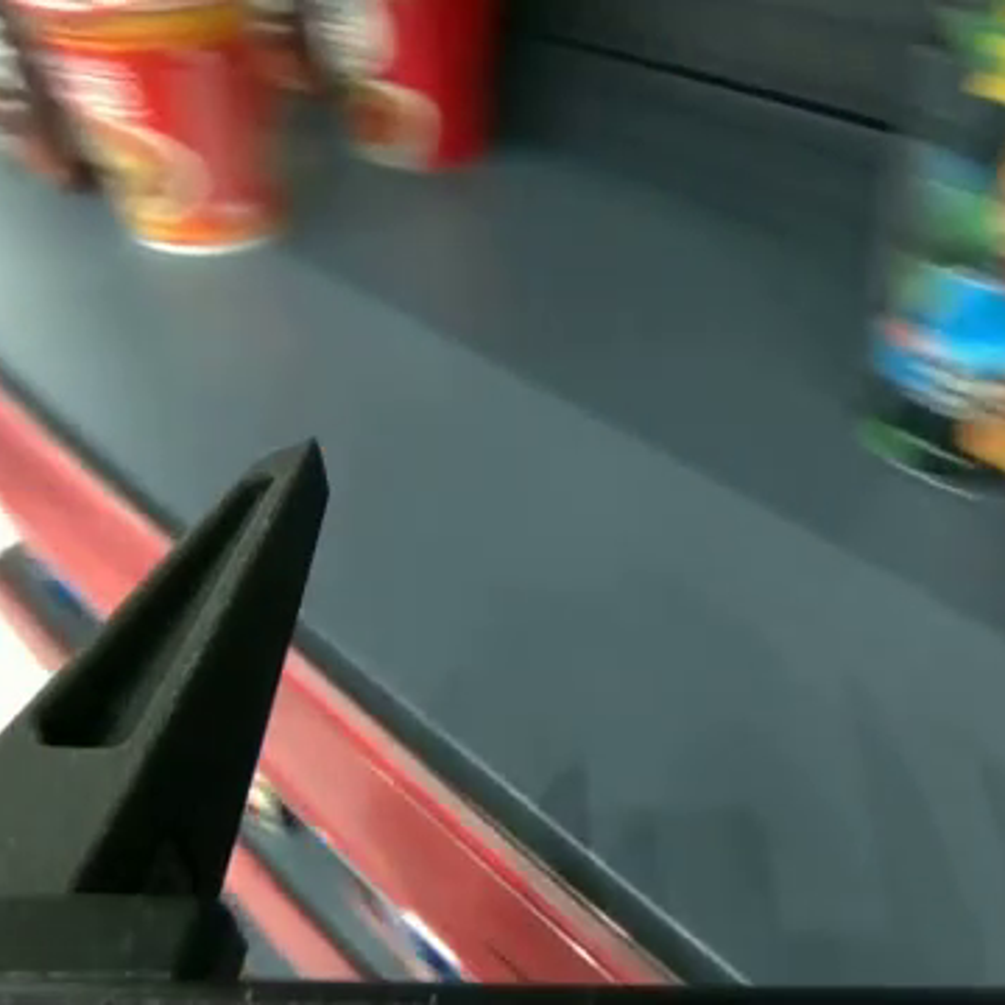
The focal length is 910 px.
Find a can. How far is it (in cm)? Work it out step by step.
Location: (154, 79)
Endpoints: (83, 139), (268, 86)
Apparent size = sqrt((268 - 83)**2 + (139 - 86)**2) = 192 px
Real size ~ 8.4 cm
Depth = focal length * real size / apparent size = 910 * 8.4 / 192 = 39.8 cm
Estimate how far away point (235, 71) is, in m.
0.370
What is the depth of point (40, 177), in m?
0.478
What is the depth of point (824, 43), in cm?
40.7
